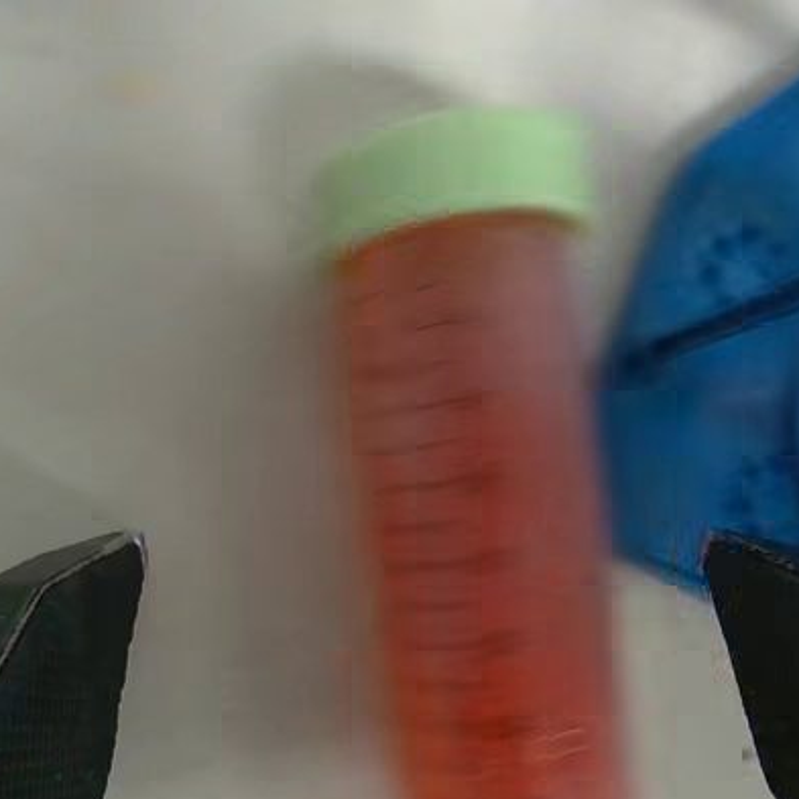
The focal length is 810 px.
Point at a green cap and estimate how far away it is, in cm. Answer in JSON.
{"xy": [458, 169], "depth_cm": 9.5}
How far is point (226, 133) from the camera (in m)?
0.110
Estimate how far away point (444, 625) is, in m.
0.098
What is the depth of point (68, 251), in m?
0.105
